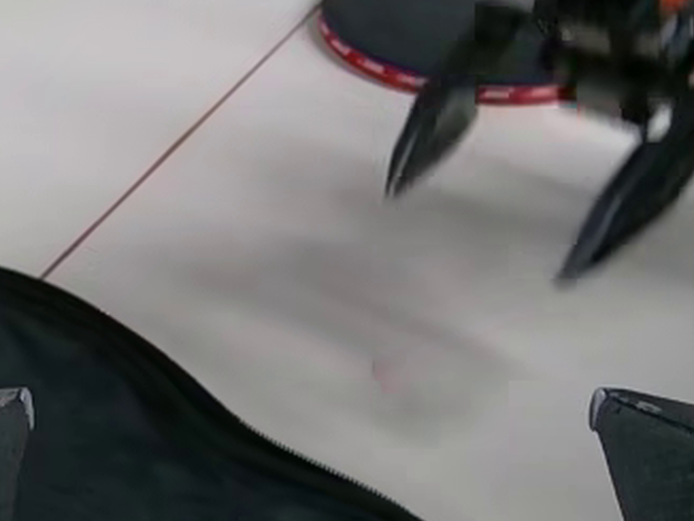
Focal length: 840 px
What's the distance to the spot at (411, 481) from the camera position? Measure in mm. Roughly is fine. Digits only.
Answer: 282
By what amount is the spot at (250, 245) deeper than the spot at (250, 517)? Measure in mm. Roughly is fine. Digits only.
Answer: 97
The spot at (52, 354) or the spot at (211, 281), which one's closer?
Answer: spot at (52, 354)
